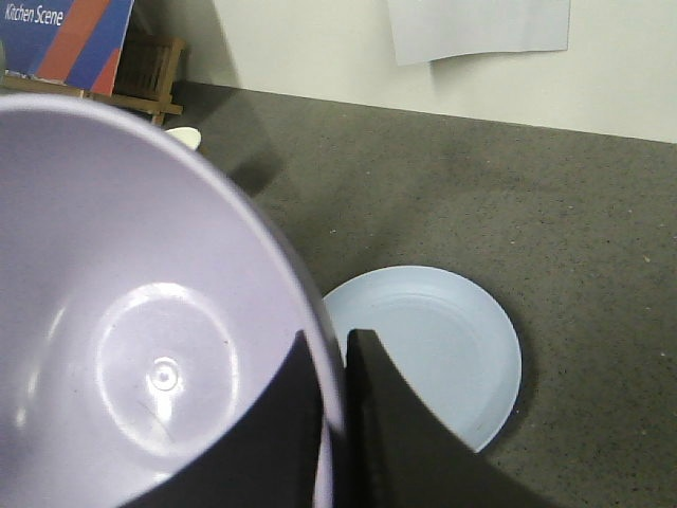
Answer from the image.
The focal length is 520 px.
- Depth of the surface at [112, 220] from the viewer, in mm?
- It's 147 mm away.
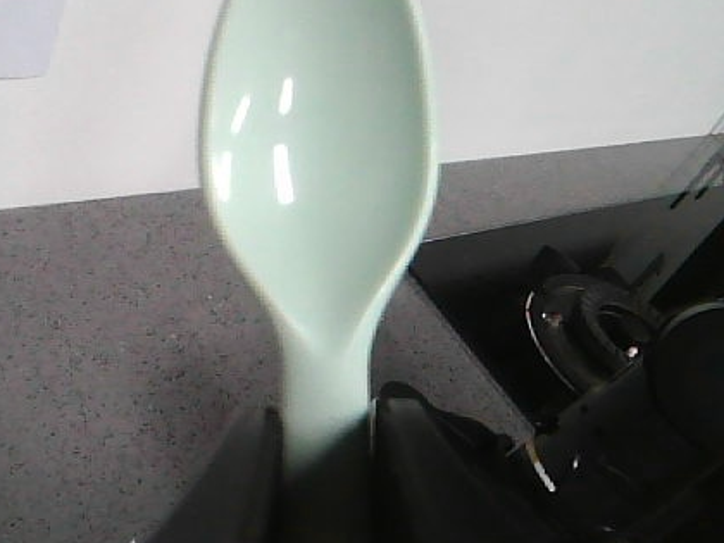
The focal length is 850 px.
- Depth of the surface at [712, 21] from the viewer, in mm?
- It's 1036 mm away.
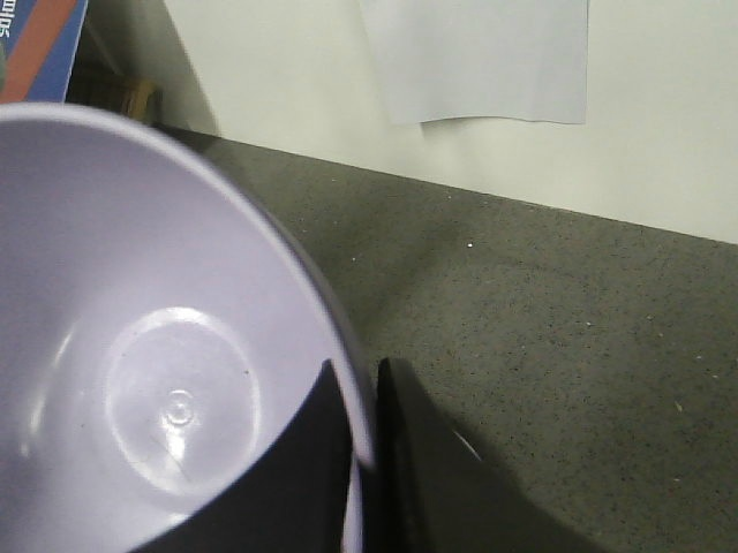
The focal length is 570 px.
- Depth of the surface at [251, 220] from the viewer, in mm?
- It's 110 mm away.
